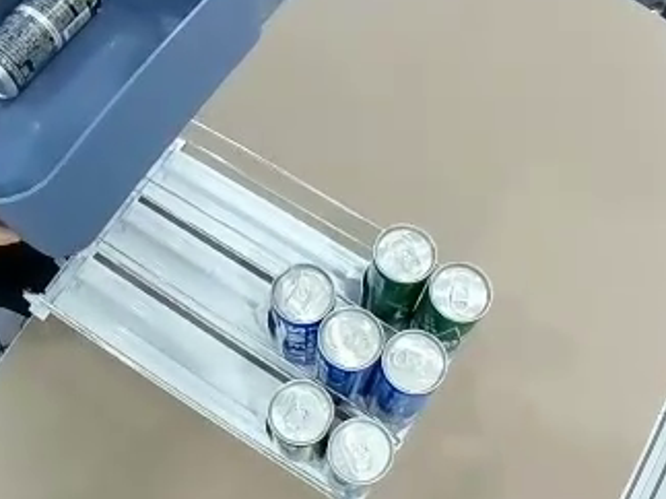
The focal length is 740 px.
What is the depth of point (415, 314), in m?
0.647
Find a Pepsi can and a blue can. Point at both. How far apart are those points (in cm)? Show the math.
Pepsi can: pixel (351, 339), depth ≈ 56.7 cm
Blue can: pixel (411, 370), depth ≈ 55.9 cm
Offset across the image ≈ 5.1 cm
Depth offset = 56.7 − 55.9 = 0.8 cm
Distance = √(offset across the image² + depth offset²) = √(5.1² + 0.8²) = 5.2 cm
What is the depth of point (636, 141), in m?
0.775
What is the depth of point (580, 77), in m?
0.801
